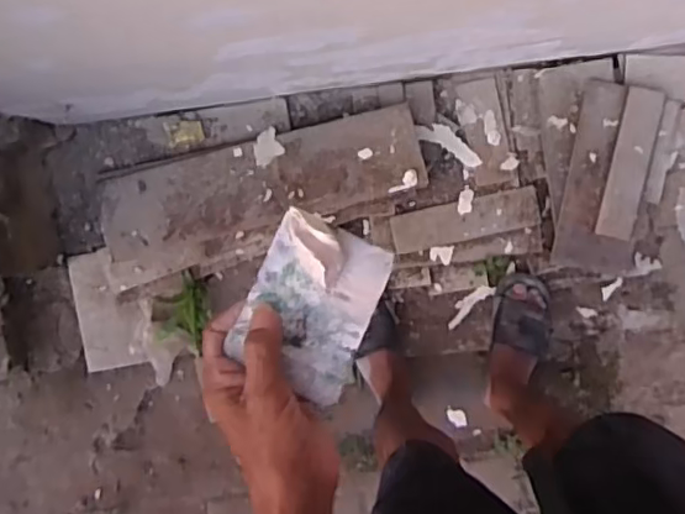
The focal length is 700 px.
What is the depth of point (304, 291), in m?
0.44
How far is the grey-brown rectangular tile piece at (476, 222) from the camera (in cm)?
132.6
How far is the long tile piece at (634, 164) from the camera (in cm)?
130.9
